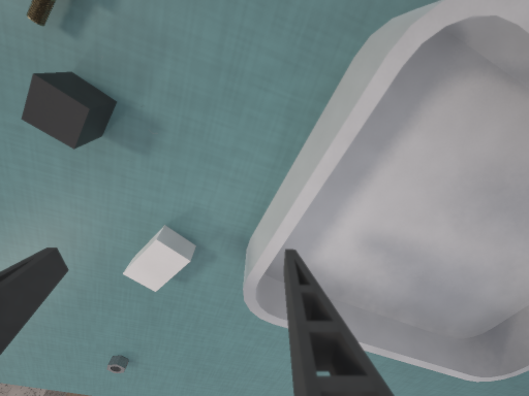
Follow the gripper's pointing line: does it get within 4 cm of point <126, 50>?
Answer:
no
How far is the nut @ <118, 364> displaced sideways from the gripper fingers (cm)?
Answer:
10.4 cm left
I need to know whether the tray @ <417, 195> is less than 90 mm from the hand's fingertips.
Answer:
no
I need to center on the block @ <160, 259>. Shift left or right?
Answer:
left
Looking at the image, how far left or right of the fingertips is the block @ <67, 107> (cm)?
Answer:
4.7 cm left
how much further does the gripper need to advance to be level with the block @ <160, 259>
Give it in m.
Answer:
0.043 m
